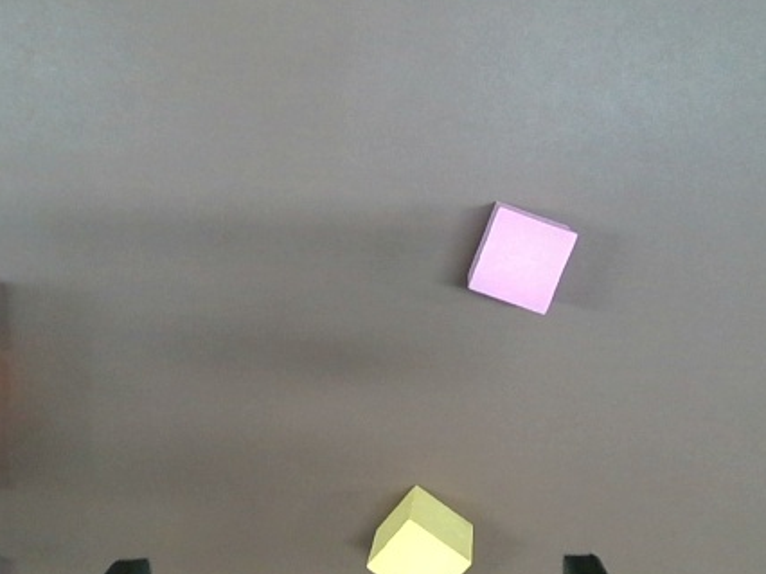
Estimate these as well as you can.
The camera is separated from the yellow cube by 55.6 cm.
The real-world width of the pink block is close to 6.3 cm.
distance from the yellow cube at pixel (x=423, y=547) to the pink block at pixel (x=522, y=258) is roughly 24.5 cm
